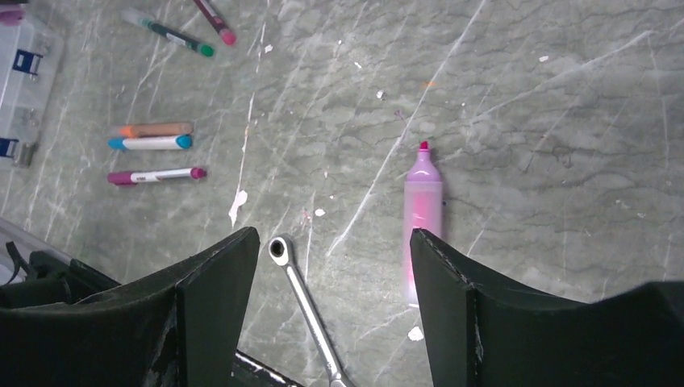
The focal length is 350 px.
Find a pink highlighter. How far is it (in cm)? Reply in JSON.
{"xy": [423, 218], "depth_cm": 21.4}
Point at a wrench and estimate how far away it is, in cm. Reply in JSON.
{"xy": [310, 310], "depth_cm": 26.0}
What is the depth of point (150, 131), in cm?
34.3
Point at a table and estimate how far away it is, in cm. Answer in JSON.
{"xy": [524, 97], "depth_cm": 19.8}
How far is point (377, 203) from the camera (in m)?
0.240
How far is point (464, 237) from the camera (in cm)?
21.3
